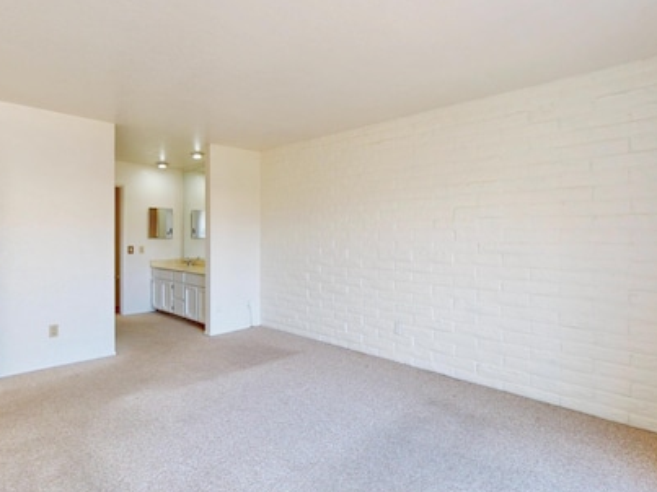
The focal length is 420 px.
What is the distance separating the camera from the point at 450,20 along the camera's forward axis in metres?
2.28

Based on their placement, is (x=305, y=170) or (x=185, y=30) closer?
(x=185, y=30)

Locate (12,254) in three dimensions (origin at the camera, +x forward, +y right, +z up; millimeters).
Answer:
(3711, -2904, -79)

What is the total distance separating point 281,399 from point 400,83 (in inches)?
104

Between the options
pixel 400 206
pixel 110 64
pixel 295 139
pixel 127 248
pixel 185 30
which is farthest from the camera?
pixel 127 248

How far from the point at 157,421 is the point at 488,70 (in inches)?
134

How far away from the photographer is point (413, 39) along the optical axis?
2.51m

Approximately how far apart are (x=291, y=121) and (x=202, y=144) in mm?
1553

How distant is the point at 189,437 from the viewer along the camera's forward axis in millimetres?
2653

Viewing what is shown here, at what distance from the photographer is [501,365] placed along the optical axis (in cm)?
355

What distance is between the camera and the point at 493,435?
2769 millimetres

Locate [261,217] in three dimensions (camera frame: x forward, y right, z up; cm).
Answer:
(579, -95, 41)

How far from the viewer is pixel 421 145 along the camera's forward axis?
4043 millimetres

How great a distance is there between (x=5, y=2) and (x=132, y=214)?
495 centimetres

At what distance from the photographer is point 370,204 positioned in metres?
4.53

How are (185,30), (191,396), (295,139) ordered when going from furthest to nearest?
1. (295,139)
2. (191,396)
3. (185,30)

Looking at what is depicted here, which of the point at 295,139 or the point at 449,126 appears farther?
the point at 295,139

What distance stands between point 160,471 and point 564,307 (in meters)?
2.96

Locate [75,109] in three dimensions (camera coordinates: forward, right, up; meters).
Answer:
(3.79, -2.38, 1.29)

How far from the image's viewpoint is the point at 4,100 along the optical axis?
352 centimetres

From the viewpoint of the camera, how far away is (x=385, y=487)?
7.19 feet

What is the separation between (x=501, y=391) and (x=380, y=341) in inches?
51.1
